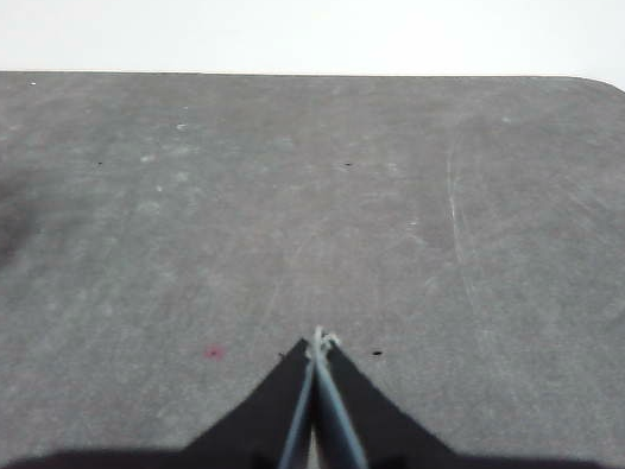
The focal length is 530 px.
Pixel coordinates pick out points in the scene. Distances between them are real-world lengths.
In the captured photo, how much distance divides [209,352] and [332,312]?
75 millimetres

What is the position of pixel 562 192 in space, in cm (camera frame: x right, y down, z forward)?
(21.2, -3.5, 45.4)

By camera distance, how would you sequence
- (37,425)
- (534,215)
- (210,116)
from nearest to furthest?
(37,425) → (534,215) → (210,116)

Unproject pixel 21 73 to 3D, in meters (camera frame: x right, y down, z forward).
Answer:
(-0.382, -0.213, 0.720)

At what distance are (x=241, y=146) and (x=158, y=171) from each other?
0.292ft

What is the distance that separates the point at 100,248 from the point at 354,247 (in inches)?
6.98

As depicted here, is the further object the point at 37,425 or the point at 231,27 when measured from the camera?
the point at 231,27

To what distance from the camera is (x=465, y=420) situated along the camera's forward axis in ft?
0.837

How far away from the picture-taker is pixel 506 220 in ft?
1.359

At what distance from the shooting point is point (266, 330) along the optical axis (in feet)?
1.009

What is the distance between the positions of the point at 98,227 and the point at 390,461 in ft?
1.227

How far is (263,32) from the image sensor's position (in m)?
0.700

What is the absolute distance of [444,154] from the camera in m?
0.520

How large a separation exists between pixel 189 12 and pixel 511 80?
0.433 m

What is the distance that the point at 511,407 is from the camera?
26.2 centimetres

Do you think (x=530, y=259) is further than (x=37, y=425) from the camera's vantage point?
Yes

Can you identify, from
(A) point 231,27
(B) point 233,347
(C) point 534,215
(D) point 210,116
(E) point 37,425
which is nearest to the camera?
(E) point 37,425

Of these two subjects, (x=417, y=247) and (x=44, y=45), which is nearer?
(x=417, y=247)

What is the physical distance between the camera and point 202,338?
0.301 meters

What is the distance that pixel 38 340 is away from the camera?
0.298 meters

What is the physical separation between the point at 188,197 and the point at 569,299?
292 mm

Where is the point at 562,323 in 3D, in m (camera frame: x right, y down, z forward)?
(0.148, 0.053, 0.314)

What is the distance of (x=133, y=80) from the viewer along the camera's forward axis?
27.71 inches
